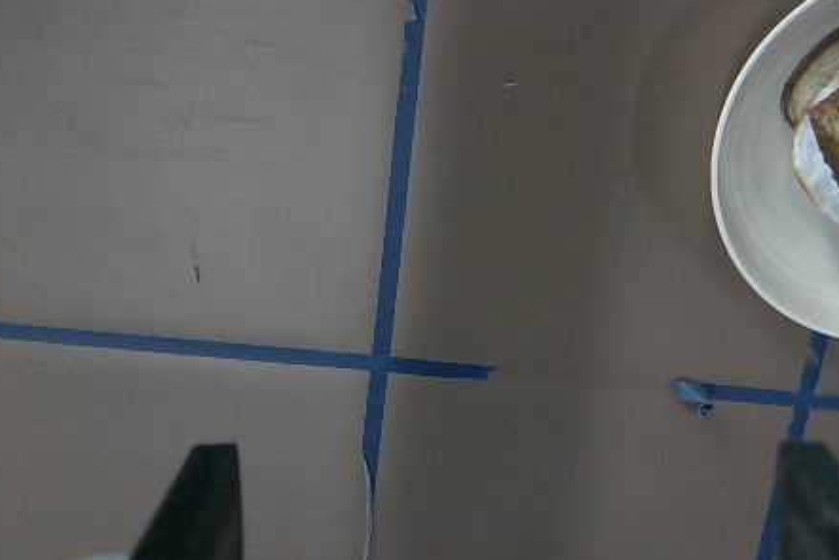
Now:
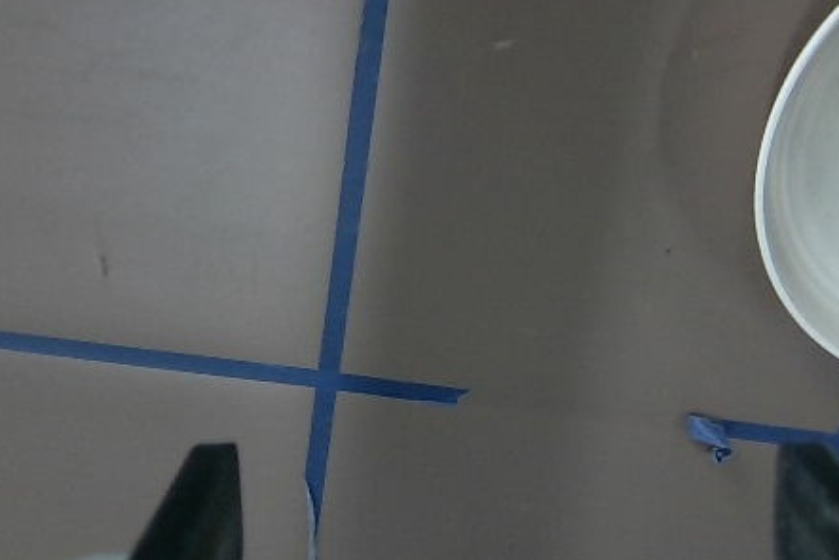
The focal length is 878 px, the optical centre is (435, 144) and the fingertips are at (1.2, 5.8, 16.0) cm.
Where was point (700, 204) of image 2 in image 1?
[671, 203]
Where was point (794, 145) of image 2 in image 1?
[739, 152]
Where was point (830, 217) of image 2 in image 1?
[773, 208]
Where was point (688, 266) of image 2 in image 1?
[666, 254]
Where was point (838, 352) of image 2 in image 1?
[791, 314]
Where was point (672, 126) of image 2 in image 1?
[645, 142]
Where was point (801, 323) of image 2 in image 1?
[761, 294]
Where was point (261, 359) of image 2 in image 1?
[325, 348]
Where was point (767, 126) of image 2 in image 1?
[715, 137]
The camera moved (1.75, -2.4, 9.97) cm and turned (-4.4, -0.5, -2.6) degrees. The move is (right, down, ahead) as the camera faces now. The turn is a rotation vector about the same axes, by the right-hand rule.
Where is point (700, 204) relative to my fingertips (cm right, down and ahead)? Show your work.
In image 1: (671, 203)
Lens distortion: small
With the camera's turn undone = (671, 203) rotated by (4.4, 0.5, 2.6) degrees = (677, 146)
Parallax in y = 146 − 204 = -58 px
Pixels from centre = 146 − 144 = 2 px
Depth = (focal length × move down − pixels from centre × move ahead) ÷ parallax = (878 × (-2.4) − 2 × 9.97) ÷ (-58) = (-2107.2 − 19.94) ÷ (-58) = -2127.14 ÷ (-58) = 36.7 cm
Right of the camera = (x − centre x) × depth ÷ focal length = (700 − 435) × 36.7 ÷ 878 = 11.1 cm
Down from the camera = (y − centre y) × depth ÷ focal length = (204 − 144) × 36.7 ÷ 878 = 2.5 cm
From the fingertips = (right, down, depth) − fingertips = (11.1, 2.5, 36.7) − (1.2, 5.8, 16.0) = (9.9, -3.3, 20.7) cm
Between the fingers? no
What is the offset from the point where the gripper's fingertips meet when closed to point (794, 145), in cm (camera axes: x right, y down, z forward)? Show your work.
In image 1: (739, 152)
Lens distortion: small
With the camera's turn undone = (739, 152) rotated by (4.4, 0.5, 2.6) degrees = (749, 98)
Parallax in y = 98 − 145 = -47 px
Pixels from centre = 98 − 144 = -46 px
Depth = (focal length × move down − pixels from centre × move ahead) ÷ parallax = (878 × (-2.4) − (-46) × 9.97) ÷ (-47) = (-2107.2 − (-458.62)) ÷ (-47) = -1648.58 ÷ (-47) = 35.1 cm
Right of the camera = (x − centre x) × depth ÷ focal length = (794 − 435) × 35.1 ÷ 878 = 14.4 cm
Down from the camera = (y − centre y) × depth ÷ focal length = (145 − 144) × 35.1 ÷ 878 = 0.0 cm
From the fingertips = (right, down, depth) − fingertips = (14.4, 0.0, 35.1) − (1.2, 5.8, 16.0) = (13.2, -5.8, 19.1) cm
Between the fingers? no
